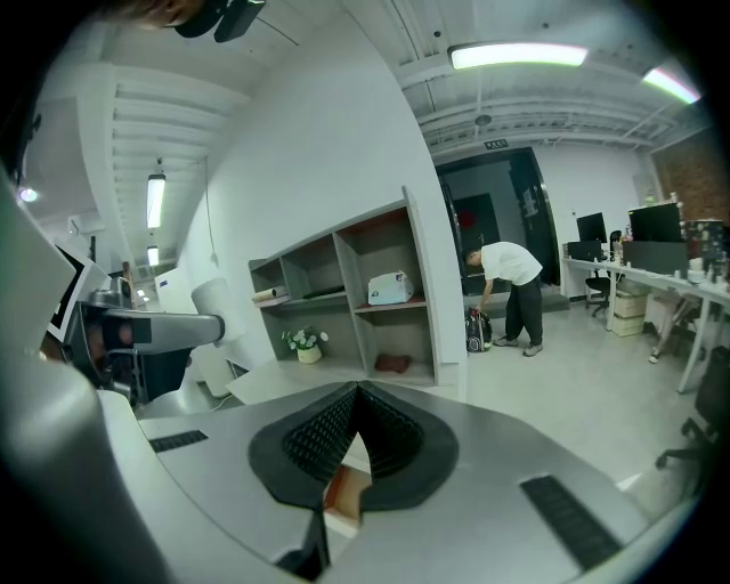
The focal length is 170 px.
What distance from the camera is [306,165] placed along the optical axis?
666 millimetres

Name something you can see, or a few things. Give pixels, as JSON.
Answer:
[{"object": "person", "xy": [524, 298]}]

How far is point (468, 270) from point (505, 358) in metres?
2.43

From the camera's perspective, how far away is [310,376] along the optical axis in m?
0.70

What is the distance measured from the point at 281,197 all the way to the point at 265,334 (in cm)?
92.4

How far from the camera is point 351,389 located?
3.81 inches

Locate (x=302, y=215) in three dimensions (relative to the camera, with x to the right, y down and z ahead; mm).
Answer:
(-266, -377, 737)

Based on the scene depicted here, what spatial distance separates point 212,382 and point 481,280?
4.61m

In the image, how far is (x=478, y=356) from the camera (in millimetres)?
1605

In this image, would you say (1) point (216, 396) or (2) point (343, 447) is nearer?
(2) point (343, 447)

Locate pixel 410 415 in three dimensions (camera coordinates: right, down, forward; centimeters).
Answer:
(2.3, 5.4, 6.7)

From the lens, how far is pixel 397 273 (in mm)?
527

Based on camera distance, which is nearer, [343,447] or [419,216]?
[343,447]

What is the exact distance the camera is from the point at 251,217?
0.94 meters

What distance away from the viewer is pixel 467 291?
305.8 cm

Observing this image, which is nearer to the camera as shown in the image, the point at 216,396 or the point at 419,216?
the point at 419,216

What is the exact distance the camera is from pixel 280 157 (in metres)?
0.73

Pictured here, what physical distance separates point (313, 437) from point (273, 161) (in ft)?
3.81
